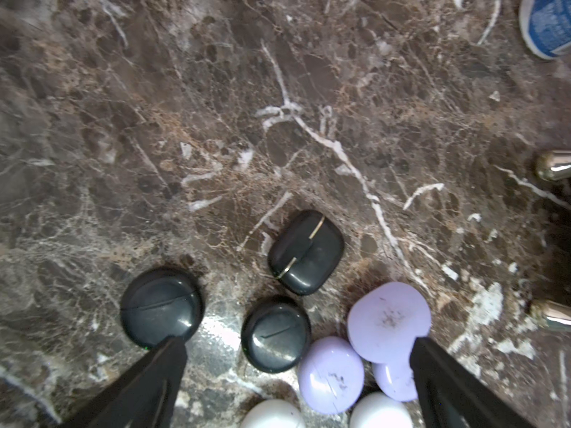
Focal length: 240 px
from the fingertips, is the blue-lidded pencil tube under 50 centimeters away
Yes
